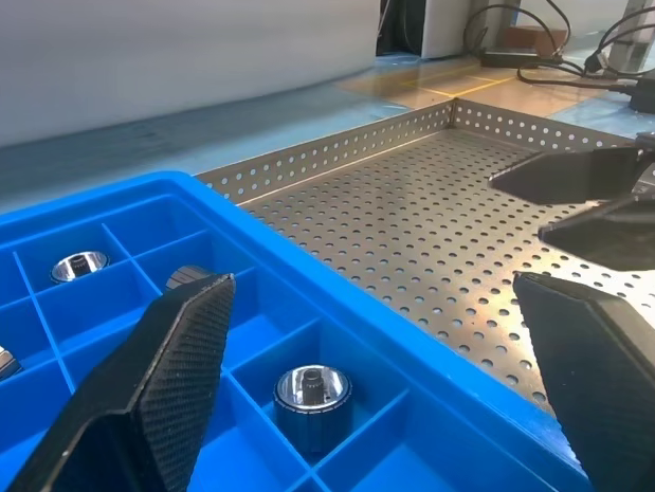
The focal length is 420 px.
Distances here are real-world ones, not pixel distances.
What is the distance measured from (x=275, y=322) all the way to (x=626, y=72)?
932mm

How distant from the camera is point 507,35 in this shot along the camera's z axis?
98.7 centimetres

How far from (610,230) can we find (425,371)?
84 mm

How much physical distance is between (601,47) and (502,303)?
819mm

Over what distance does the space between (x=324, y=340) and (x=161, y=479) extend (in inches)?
5.60

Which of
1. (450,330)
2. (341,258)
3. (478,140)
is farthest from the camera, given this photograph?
(478,140)

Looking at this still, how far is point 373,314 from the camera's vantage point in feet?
0.603

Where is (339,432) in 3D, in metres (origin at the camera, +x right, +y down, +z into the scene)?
(0.005, 0.081, 0.178)

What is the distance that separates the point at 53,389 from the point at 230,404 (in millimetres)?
78

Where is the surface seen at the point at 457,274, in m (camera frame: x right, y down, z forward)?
(0.092, 0.021, 0.293)

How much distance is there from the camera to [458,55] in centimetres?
101.0

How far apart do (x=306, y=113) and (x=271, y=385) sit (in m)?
0.503

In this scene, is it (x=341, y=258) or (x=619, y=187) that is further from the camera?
(x=341, y=258)

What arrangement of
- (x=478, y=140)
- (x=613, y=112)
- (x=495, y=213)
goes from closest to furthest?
(x=495, y=213)
(x=478, y=140)
(x=613, y=112)

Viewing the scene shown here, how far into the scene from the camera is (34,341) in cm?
21.8

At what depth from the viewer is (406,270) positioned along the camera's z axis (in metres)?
0.296

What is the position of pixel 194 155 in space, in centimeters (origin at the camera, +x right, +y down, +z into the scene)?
(-15.5, -10.6, 48.7)

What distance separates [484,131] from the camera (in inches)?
21.52

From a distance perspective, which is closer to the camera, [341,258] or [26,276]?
[26,276]

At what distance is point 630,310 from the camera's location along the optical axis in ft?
0.242

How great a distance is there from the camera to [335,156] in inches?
17.75

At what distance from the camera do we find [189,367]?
2.93 inches

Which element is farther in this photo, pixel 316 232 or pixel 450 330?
pixel 316 232
